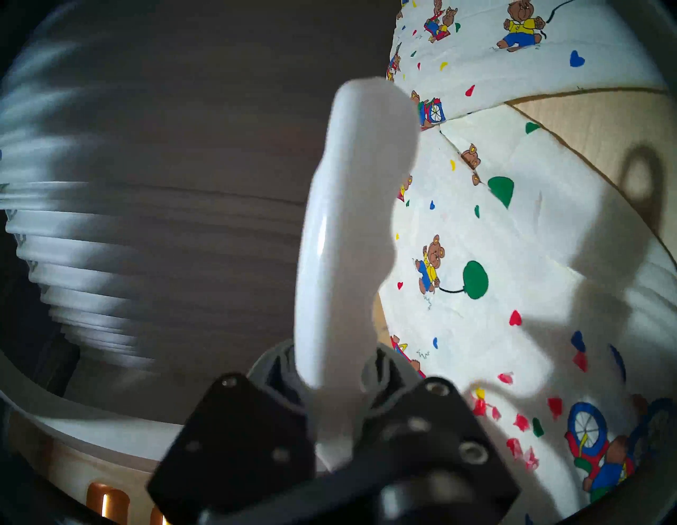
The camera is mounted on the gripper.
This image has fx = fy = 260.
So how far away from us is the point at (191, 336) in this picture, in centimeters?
164.1 centimetres
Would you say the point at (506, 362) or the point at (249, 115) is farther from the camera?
the point at (249, 115)
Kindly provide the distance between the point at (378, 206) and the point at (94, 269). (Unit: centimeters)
187.4 centimetres
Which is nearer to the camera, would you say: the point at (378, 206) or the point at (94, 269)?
the point at (378, 206)
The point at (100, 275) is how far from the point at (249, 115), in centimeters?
129.3 centimetres
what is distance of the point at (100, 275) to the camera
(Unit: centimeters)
131.5 centimetres
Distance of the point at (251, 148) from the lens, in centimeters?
100.3 centimetres
